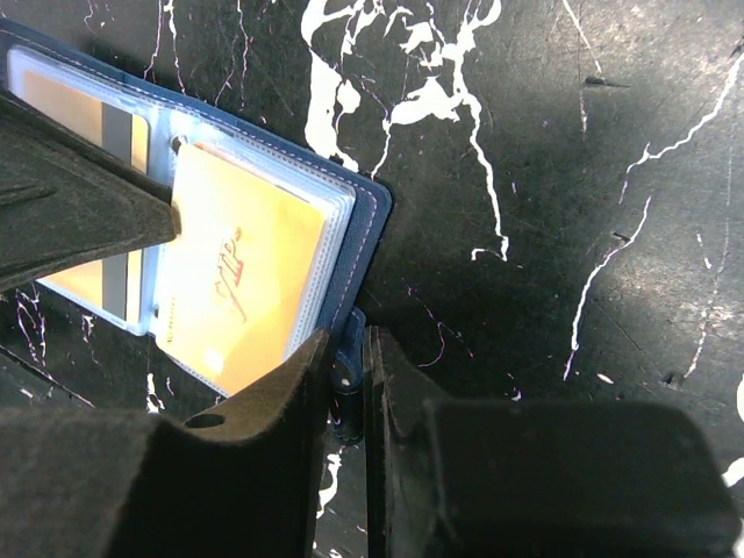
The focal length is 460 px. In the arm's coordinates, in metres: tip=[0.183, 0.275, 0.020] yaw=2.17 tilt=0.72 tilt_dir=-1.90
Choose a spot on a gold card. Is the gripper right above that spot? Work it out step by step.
Gold card: at (238, 260)
Going straight down, the gripper lands at: (352, 331)
Offset right in the picture ≈ -0.038 m
Offset up in the picture ≈ 0.022 m
Picture right, in the arm's axes = (cos(yaw), sin(yaw)) = (cos(2.17), sin(2.17)) = (-0.564, 0.826)
Picture up, in the arm's axes = (-sin(yaw), cos(yaw)) = (-0.826, -0.564)
Move = offset right × picture right + offset up × picture up = -0.038 × (-0.564, 0.826) + 0.022 × (-0.826, -0.564) = (0.003, -0.044) m
New position = tip + move = (0.183, 0.275) + (0.003, -0.044) = (0.186, 0.231) m
Distance to move = √(0.003² + (-0.044)²) = 0.044 m
Lined up (within 0.02 m)? 0.044 ≥ 0.02, so no
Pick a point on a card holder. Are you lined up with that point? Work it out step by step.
Card holder: at (355, 202)
Going straight down, the gripper lands at: (352, 331)
Offset right in the picture ≈ 0.002 m
Offset up in the picture ≈ 0.044 m
Picture right, in the arm's axes = (cos(yaw), sin(yaw)) = (cos(2.17), sin(2.17)) = (-0.564, 0.826)
Picture up, in the arm's axes = (-sin(yaw), cos(yaw)) = (-0.826, -0.564)
Move = offset right × picture right + offset up × picture up = 0.002 × (-0.564, 0.826) + 0.044 × (-0.826, -0.564) = (-0.037, -0.023) m
New position = tip + move = (0.183, 0.275) + (-0.037, -0.023) = (0.146, 0.252) m
Distance to move = √((-0.037)² + (-0.023)²) = 0.044 m
Lined up (within 0.02 m)? 0.044 ≥ 0.02, so no
